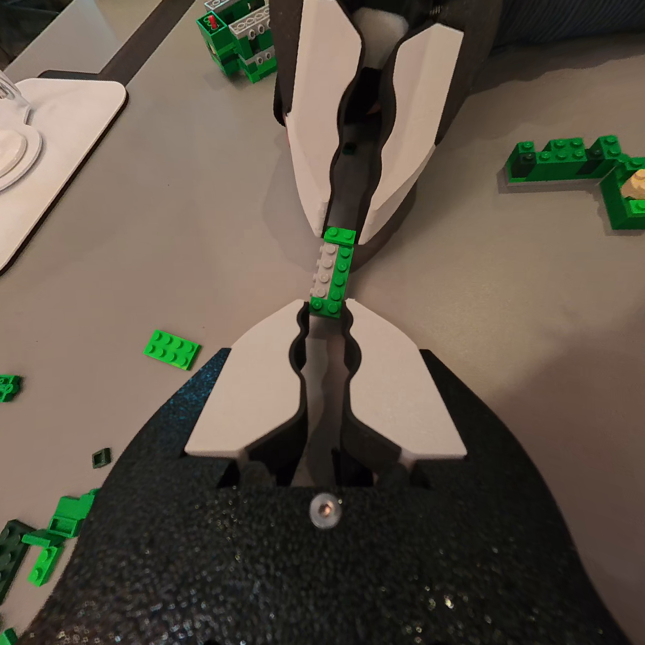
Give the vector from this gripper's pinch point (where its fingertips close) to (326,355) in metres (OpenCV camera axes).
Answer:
(0.002, 0.027, 0.004)

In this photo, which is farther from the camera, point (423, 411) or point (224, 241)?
point (224, 241)

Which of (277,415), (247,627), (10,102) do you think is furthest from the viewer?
(10,102)

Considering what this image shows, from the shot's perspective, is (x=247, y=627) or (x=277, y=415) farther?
(x=277, y=415)

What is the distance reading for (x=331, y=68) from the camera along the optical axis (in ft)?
0.379

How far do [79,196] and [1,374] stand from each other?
0.145 metres

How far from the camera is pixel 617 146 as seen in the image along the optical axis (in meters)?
0.142

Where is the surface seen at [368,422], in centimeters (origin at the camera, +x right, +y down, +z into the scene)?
(1.2, 2.6, 7.0)

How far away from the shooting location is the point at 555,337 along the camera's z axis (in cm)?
13.4

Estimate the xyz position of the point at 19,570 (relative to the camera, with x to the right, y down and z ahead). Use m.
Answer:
(-0.150, 0.123, 0.134)

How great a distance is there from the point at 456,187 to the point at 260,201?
13.0 centimetres

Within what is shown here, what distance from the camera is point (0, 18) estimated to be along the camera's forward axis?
1757 millimetres

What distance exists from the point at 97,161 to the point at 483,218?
1.012 ft

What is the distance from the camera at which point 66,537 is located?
134 mm

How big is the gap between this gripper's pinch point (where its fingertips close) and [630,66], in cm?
26.4

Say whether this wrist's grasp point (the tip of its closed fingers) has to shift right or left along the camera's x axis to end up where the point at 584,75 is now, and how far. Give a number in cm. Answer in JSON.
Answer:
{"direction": "right", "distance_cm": 17.8}

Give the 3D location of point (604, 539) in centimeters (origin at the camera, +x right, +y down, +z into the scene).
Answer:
(11.1, 8.5, 10.6)

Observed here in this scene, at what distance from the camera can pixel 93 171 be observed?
9.05 inches

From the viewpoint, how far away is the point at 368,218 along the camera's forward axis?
0.135 metres

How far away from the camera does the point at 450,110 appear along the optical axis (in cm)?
12.1

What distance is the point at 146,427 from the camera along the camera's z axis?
6.8 centimetres

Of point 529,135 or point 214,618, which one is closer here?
point 214,618

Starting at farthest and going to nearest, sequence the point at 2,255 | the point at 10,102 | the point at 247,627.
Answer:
the point at 10,102
the point at 2,255
the point at 247,627

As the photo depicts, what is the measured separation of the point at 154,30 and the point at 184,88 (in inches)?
4.81

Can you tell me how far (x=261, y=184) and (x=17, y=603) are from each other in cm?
26.5

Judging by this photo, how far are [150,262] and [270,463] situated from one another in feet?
0.578

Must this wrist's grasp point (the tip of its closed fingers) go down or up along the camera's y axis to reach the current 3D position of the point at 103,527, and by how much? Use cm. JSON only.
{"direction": "down", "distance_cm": 4.7}
